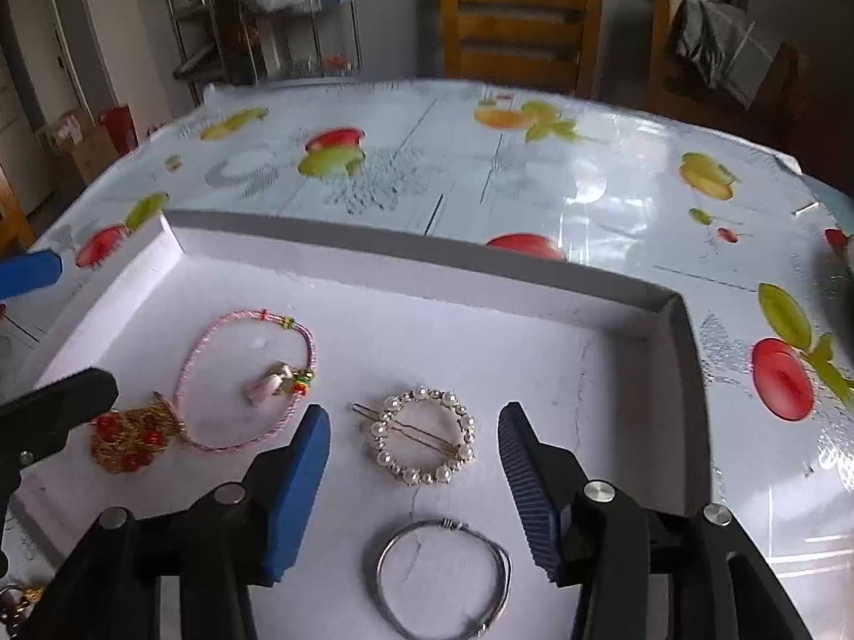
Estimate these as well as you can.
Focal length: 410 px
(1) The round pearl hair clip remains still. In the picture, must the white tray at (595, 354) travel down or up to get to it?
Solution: down
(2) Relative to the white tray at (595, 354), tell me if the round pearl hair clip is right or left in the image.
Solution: left
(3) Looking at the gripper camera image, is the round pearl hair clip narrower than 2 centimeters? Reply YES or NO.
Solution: NO
